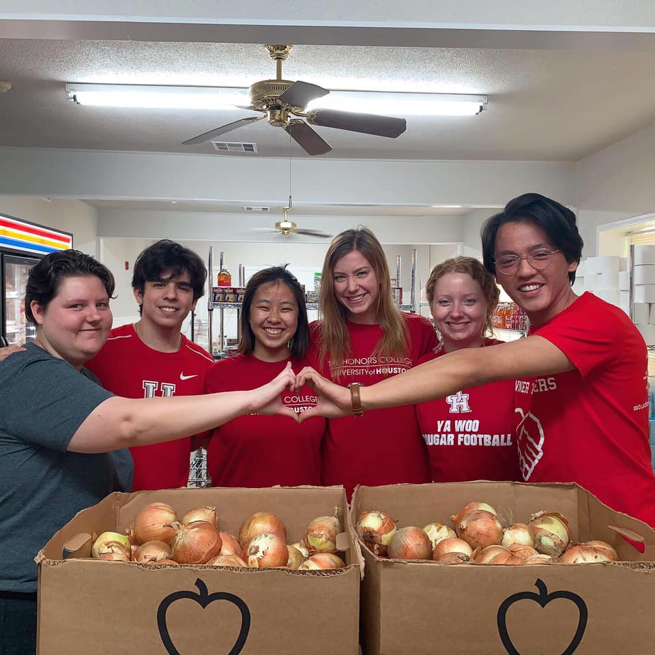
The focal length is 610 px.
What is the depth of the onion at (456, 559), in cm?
104.2
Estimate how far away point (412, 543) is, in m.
1.119
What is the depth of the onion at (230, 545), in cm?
114.5
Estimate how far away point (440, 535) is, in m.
1.211
